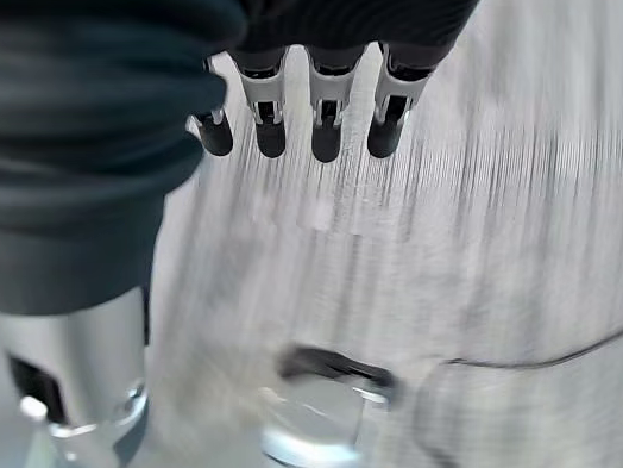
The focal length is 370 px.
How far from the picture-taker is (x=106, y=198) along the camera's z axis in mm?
50

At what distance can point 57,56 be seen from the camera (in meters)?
0.04

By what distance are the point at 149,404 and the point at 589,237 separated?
0.85 m

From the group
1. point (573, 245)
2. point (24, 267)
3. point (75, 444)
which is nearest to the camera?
point (24, 267)

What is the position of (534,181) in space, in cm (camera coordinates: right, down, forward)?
(37.7, -8.8, 65.4)

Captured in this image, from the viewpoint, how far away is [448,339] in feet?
2.07

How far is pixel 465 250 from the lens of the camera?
2.145 feet

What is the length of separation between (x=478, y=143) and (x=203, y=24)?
710 mm

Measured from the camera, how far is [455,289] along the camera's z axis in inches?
25.40

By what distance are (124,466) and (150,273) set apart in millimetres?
47

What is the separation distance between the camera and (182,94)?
54 millimetres

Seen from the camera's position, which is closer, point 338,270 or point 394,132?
point 394,132

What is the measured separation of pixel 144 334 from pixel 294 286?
2.097 feet

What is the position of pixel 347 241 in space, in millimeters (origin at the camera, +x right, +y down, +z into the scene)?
(67, 14, 695)

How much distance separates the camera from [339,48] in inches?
3.40

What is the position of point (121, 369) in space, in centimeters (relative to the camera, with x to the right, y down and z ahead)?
(-3.3, 2.3, 6.3)

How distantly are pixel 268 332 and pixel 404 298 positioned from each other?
256 millimetres

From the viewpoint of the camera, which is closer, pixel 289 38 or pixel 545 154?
pixel 289 38

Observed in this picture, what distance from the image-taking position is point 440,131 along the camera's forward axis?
0.69 m

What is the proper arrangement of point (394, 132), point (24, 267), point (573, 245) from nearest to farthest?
point (24, 267), point (394, 132), point (573, 245)

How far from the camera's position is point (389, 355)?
630mm

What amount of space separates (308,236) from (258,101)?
58.0 centimetres

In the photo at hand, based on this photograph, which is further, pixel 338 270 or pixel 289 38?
pixel 338 270
